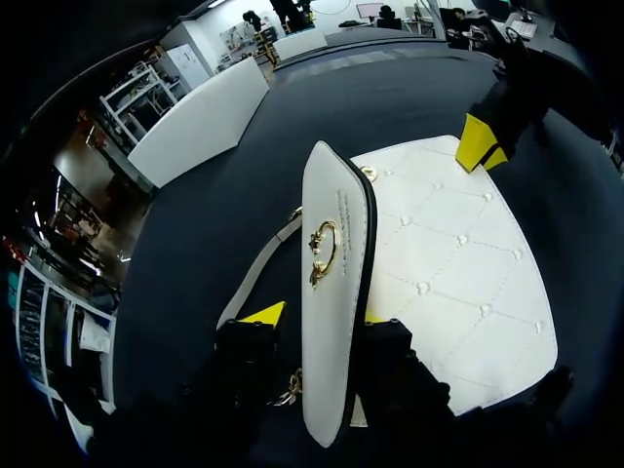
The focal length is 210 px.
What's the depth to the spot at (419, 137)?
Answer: 9.0 in
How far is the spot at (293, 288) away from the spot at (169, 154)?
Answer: 17.8 in
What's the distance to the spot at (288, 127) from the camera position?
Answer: 14.0 in
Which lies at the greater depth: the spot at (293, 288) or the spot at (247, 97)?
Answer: the spot at (247, 97)
